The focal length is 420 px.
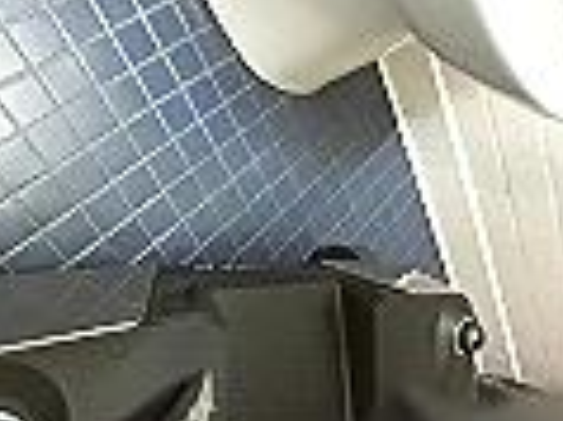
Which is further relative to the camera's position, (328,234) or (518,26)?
(328,234)

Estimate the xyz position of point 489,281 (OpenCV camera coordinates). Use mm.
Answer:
(490, 168, 1022)

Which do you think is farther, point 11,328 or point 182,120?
point 182,120

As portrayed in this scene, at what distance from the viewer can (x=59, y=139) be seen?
497 millimetres

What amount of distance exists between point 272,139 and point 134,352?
486 mm

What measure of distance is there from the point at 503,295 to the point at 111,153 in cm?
92.9

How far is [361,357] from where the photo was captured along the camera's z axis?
1.605 feet

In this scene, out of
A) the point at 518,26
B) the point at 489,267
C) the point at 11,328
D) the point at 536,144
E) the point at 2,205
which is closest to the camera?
the point at 11,328

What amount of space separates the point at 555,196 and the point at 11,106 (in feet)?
2.863

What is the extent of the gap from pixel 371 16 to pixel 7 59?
15.97 inches

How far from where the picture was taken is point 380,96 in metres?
0.900

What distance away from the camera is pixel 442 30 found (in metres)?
0.379

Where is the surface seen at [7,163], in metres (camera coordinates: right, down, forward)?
(-0.309, -0.053, 0.462)

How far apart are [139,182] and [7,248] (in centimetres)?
17.8

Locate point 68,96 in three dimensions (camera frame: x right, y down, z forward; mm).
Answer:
(-257, -137, 503)

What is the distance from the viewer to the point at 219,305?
0.404 meters

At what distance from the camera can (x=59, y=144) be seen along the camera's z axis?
0.498 m

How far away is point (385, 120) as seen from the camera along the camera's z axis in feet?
3.005

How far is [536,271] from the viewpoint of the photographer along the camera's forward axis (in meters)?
0.926

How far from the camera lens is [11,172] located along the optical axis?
0.465 meters

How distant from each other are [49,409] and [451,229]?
0.926m

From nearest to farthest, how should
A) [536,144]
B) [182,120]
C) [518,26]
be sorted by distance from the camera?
[518,26]
[182,120]
[536,144]

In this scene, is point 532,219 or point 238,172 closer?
point 238,172
